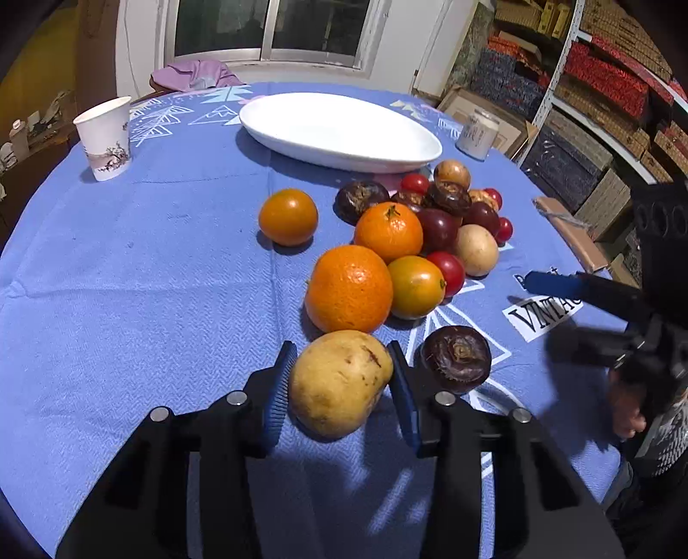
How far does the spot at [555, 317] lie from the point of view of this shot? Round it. About 0.19 m.
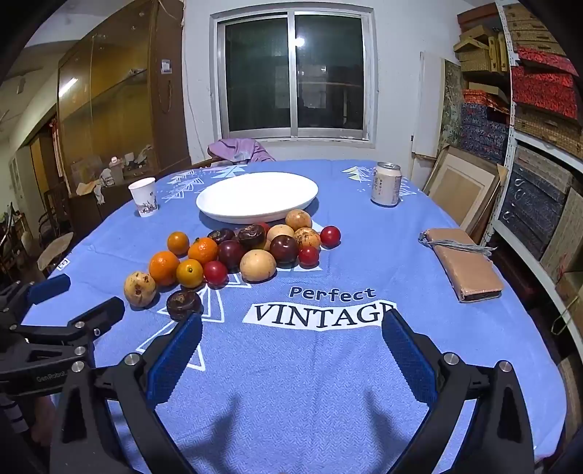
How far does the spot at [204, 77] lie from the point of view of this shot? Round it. About 1.16 m.
